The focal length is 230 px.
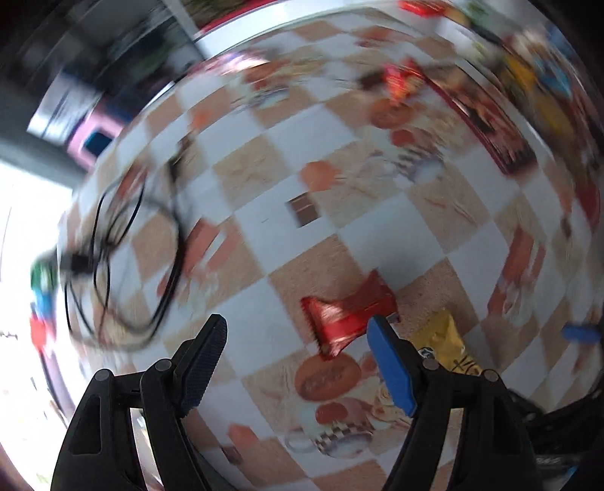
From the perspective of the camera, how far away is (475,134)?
169mm

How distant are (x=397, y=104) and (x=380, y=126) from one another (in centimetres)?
4.4

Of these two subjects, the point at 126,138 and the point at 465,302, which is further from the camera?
the point at 126,138

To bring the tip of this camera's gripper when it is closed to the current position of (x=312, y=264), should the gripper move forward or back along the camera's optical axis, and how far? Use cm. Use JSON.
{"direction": "forward", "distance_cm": 5.2}

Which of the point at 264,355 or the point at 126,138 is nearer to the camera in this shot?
the point at 264,355

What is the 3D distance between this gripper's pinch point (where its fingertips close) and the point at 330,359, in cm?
6.1

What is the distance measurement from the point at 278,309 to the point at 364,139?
17.2 centimetres

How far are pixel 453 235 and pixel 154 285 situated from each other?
290 millimetres

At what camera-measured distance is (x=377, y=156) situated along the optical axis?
7.37 inches

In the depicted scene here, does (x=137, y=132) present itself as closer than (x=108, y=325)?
No

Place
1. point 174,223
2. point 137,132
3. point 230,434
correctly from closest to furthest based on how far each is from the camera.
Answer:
point 230,434, point 174,223, point 137,132

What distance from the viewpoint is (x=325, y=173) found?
19.4 centimetres

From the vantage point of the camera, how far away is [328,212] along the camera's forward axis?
0.614 feet

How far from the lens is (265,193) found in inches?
7.95

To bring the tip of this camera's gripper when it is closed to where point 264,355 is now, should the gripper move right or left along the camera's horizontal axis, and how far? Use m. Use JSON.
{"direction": "left", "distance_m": 0.026}

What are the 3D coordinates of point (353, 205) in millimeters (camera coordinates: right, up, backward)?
(47, 43, -184)

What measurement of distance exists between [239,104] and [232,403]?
0.326 metres

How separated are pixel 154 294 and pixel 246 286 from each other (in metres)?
0.109

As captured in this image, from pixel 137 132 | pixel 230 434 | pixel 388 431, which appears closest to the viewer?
pixel 388 431

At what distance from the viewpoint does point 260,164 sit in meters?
0.210

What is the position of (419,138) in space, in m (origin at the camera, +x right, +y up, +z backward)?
(0.120, 0.117, -0.181)

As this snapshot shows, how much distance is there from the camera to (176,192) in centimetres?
22.7

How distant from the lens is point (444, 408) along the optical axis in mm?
45

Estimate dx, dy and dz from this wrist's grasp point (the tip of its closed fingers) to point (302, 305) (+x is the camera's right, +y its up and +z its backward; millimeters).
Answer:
(5, -2, -47)

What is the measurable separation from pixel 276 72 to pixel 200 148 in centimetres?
14.5

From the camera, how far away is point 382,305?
0.541 ft

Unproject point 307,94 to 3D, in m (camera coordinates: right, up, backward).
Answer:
(0.012, 0.186, -0.217)
